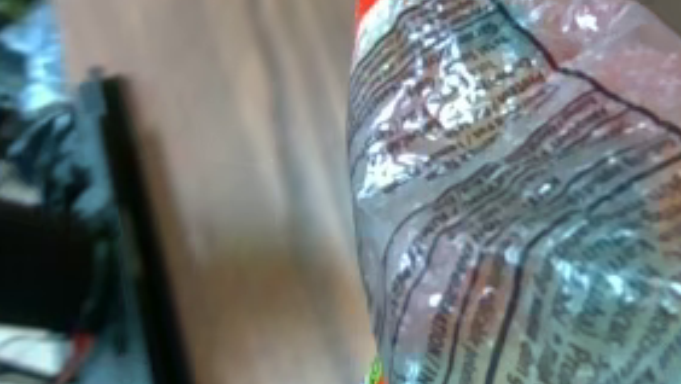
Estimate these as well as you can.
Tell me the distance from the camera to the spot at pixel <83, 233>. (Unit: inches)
16.8
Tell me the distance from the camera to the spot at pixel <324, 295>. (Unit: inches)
13.6
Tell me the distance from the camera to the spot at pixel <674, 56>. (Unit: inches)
3.0
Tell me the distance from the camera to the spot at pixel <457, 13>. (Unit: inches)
3.4
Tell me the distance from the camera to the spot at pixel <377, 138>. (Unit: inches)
3.5
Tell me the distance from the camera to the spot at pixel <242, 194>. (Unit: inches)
16.0
